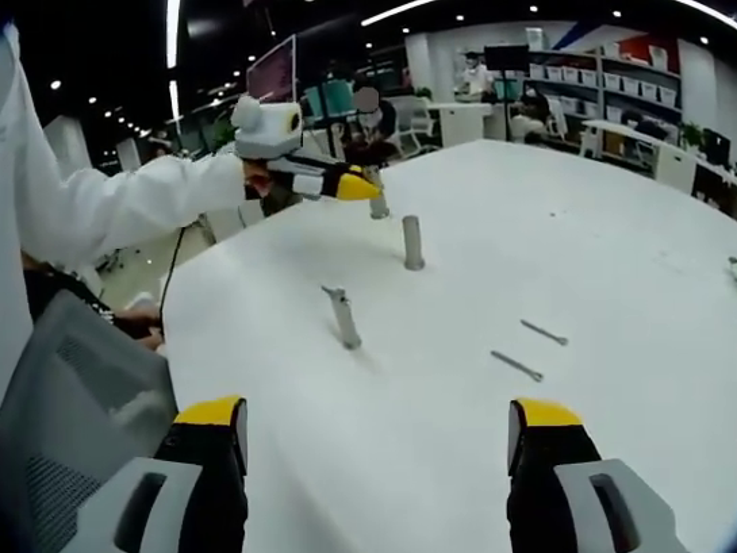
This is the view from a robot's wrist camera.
What depth does the camera see pixel (253, 165) at (metres)? Return JSON. Answer: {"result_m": 0.307}
How far away from the viewer does the white sleeve seen at (144, 203) sit (metres)? Return JSON. Answer: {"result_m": 0.258}
camera distance: pixel (457, 60) less than pixel (503, 235)? Return JSON. Answer: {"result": false}
What's the additional depth of pixel (442, 58) compared with pixel (486, 175) (metres)? Return JSON. Answer: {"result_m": 3.738}
Depth estimate for pixel (495, 477), please. (in metres) Return JSON. Answer: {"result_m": 0.142}
depth from camera for pixel (502, 221)
(in metres) Return JSON. Answer: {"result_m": 0.417}
